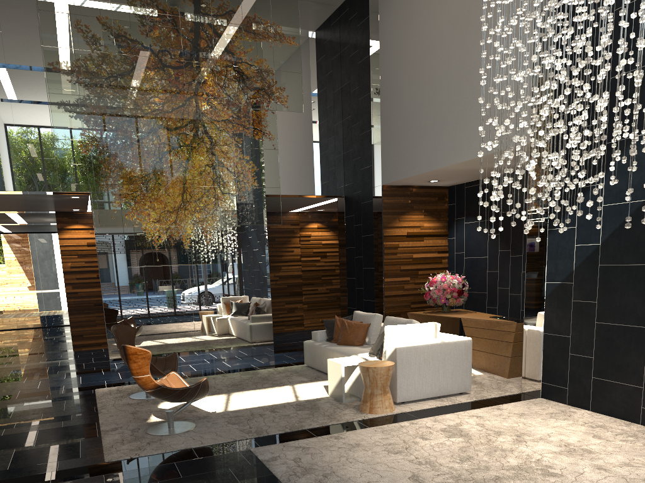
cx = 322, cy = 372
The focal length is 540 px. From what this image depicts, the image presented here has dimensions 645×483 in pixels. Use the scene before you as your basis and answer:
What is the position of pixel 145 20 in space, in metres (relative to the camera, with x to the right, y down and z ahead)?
(-2.42, -4.81, 7.42)

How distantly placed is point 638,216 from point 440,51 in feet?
12.4

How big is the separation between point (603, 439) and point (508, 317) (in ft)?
10.4

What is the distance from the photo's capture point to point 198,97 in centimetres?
785

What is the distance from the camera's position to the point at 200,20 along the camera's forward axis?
7693 millimetres

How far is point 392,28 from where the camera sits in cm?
799

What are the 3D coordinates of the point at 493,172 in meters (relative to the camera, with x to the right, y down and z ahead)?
(1.39, -1.62, 4.42)

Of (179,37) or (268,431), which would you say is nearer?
(268,431)

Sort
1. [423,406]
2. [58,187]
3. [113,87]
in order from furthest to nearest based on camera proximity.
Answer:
[58,187]
[113,87]
[423,406]

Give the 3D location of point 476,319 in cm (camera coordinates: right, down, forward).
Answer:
(218, -74, 769)

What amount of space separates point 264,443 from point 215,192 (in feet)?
15.6

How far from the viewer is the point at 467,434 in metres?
4.97

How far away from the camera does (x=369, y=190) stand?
30.0ft

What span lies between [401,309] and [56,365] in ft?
20.1

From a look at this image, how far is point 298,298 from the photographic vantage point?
13.1 metres

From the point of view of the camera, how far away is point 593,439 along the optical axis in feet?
15.5

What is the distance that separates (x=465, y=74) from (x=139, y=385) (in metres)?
5.38

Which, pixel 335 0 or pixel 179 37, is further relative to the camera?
pixel 335 0

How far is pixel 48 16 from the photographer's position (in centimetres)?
697

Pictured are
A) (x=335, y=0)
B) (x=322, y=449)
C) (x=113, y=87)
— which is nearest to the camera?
(x=322, y=449)

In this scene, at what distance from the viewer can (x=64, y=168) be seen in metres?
7.32

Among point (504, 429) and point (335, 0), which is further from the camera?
point (335, 0)

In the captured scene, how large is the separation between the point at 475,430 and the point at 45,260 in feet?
50.1
